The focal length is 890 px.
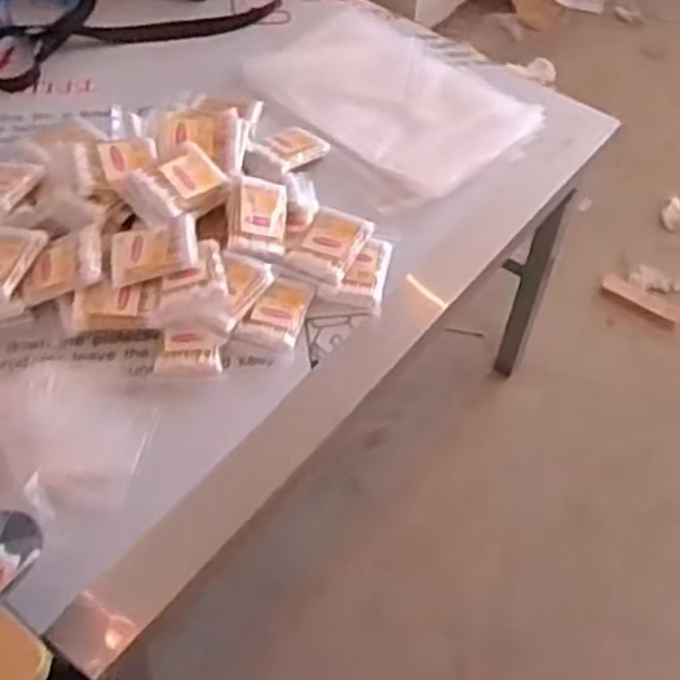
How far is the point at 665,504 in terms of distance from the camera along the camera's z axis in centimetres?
122.2

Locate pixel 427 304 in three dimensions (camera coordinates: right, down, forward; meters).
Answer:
(0.080, -0.032, 0.798)

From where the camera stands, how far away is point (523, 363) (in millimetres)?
1331

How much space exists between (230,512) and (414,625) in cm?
50.0

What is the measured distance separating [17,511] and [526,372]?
0.88 meters

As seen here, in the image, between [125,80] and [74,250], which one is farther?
[125,80]

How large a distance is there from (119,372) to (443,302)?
0.957 ft

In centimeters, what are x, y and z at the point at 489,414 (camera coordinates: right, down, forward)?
(22.1, 10.9, 129.4)

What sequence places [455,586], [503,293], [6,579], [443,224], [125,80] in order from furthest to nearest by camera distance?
1. [503,293]
2. [455,586]
3. [125,80]
4. [443,224]
5. [6,579]

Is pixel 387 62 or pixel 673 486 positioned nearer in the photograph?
pixel 387 62

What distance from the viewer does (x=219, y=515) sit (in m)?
0.68

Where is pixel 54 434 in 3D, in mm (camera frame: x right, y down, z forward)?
(-220, 73, 691)

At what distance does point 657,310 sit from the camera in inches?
55.54

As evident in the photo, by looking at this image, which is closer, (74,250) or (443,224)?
(74,250)

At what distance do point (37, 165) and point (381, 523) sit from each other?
626 millimetres

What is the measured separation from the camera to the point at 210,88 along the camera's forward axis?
96.9cm

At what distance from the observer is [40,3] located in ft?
3.41

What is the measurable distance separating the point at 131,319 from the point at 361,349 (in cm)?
19.8

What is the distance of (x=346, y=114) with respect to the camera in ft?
3.09

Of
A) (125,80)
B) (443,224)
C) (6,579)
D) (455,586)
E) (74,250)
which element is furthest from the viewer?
(455,586)

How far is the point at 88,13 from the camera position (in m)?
1.05

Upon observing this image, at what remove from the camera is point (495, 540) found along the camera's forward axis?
118.8cm

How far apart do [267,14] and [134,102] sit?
8.45 inches
